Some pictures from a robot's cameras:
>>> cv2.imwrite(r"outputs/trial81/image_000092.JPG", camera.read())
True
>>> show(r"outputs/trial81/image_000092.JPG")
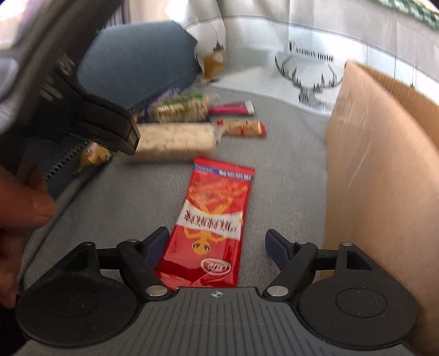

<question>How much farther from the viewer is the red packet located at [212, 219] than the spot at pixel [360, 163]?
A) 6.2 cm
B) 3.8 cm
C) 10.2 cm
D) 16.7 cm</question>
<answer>B</answer>
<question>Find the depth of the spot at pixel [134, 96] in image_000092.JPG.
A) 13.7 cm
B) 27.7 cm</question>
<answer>B</answer>
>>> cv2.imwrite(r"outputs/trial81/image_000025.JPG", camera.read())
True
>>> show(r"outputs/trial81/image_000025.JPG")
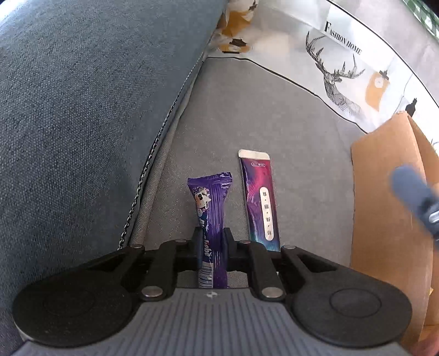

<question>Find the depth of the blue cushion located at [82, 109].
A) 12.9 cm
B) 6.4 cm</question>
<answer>B</answer>
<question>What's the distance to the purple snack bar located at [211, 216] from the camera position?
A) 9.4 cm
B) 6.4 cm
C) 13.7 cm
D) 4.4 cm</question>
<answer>C</answer>
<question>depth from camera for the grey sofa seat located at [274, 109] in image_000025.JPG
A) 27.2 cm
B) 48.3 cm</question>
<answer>A</answer>
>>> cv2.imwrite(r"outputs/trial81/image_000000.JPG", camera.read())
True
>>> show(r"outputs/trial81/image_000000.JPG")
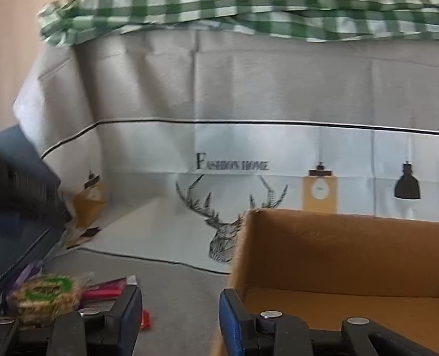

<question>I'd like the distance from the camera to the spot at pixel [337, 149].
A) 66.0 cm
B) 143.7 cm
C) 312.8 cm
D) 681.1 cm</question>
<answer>A</answer>
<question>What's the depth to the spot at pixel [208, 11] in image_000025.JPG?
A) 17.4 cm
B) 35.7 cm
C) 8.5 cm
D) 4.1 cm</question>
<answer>A</answer>
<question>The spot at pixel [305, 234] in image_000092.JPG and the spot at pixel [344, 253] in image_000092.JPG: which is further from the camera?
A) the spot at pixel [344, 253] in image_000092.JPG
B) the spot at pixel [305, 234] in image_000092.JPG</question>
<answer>B</answer>
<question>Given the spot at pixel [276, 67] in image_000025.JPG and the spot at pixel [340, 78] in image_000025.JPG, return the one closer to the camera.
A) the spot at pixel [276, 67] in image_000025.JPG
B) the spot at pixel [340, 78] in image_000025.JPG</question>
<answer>A</answer>
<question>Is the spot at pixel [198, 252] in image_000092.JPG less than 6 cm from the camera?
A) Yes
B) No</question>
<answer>B</answer>
